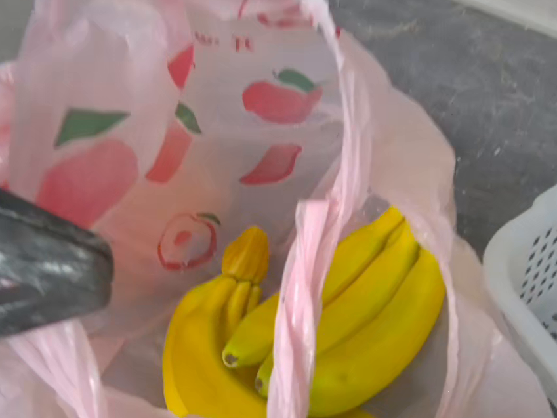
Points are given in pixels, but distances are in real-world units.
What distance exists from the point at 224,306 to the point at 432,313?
0.147m

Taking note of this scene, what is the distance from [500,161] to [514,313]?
0.220 meters

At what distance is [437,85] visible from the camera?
487mm

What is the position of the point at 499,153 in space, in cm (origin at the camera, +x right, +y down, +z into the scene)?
(21.6, -4.8, 42.6)

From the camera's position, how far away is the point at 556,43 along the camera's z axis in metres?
0.493

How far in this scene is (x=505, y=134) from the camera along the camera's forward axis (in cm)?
43.8

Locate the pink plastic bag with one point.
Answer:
(116, 147)

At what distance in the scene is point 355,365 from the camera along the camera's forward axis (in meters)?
0.262

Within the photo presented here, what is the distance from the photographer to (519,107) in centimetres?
45.3

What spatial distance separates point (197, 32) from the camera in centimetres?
21.2

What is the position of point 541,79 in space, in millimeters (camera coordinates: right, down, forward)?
(278, -125, 468)

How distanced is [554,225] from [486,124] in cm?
20.2

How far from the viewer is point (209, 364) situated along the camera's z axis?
0.886 ft

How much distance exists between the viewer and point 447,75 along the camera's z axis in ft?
1.616
